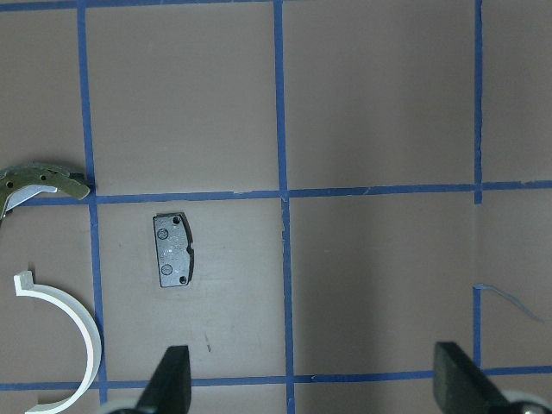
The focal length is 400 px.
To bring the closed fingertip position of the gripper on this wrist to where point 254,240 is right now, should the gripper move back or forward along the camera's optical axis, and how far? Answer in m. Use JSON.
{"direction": "forward", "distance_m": 0.343}

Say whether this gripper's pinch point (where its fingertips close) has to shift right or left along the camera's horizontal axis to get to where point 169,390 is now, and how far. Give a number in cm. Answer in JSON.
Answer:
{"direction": "left", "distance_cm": 4.5}

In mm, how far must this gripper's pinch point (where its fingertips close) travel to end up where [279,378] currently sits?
390

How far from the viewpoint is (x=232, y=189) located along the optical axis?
50.0 centimetres

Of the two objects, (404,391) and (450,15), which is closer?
(450,15)

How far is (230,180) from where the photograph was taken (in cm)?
49.9

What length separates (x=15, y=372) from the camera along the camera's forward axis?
1.684ft

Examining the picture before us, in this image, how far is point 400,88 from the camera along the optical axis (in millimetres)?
492

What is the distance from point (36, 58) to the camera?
0.49m

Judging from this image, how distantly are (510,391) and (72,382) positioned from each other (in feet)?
1.86

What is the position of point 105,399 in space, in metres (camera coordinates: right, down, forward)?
(-0.224, 0.248, 0.516)

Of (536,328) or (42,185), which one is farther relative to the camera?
(536,328)

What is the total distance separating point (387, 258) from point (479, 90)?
0.24 m

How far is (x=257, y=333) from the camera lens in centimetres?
51.2

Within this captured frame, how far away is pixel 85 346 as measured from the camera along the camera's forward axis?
51.2 centimetres

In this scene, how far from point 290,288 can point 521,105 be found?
36.6 centimetres

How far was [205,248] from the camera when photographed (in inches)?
19.85

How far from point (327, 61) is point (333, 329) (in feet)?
1.10

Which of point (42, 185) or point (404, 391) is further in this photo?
point (404, 391)

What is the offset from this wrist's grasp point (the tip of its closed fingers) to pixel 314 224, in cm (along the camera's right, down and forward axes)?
(3.3, -3.7, 34.2)

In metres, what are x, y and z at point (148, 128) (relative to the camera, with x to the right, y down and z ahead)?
(-0.160, -0.100, 0.494)

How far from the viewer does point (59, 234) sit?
503 millimetres

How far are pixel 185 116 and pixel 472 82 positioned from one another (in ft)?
1.17

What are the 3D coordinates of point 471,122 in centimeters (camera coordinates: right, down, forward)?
(23.9, -10.7, 49.4)

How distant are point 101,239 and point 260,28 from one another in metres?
0.33
